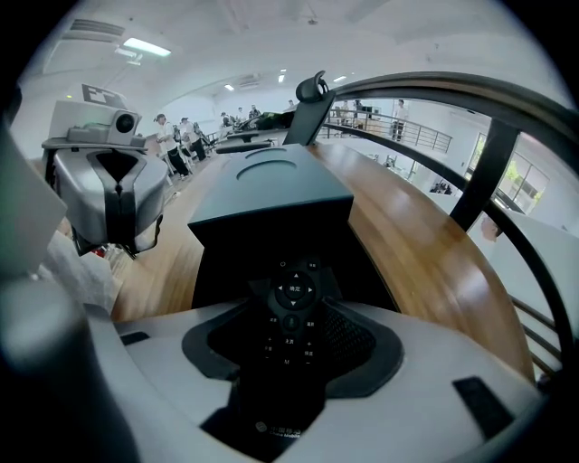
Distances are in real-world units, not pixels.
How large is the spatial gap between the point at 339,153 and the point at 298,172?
1.253ft

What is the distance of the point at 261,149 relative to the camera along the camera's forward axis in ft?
0.879

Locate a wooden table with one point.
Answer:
(425, 243)

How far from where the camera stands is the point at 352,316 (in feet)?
0.207

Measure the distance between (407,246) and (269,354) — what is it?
0.635 ft

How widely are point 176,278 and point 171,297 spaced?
0.027 meters

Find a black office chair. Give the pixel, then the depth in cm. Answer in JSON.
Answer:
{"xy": [311, 105], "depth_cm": 66.1}

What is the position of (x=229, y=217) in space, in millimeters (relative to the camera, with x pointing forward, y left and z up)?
(107, 50, 12)

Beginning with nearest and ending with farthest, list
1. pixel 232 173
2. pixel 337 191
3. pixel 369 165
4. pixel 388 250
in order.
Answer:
pixel 337 191, pixel 388 250, pixel 232 173, pixel 369 165

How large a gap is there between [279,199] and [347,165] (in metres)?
0.328

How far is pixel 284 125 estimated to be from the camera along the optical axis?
1165 millimetres

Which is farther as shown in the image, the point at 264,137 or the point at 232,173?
the point at 264,137

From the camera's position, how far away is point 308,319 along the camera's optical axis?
9.0 cm

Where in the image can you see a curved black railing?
[507,118]

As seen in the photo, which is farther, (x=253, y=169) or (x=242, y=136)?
(x=242, y=136)

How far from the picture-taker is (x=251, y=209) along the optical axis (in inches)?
4.28

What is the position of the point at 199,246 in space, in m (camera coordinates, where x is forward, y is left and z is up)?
(0.185, 0.137, -0.022)

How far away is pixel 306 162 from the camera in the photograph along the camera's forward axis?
7.11 inches

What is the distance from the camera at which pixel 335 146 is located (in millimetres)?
503

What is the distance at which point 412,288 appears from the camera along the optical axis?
0.110 meters
